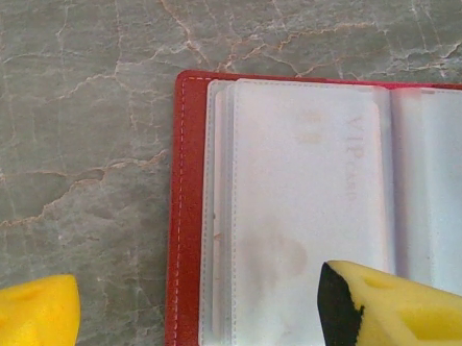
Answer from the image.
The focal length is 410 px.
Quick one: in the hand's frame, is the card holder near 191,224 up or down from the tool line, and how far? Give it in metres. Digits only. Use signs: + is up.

-0.021

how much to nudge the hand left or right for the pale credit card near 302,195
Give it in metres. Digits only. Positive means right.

0.036

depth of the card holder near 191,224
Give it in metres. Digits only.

0.146

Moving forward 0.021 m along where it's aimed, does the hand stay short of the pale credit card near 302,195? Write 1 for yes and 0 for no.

1

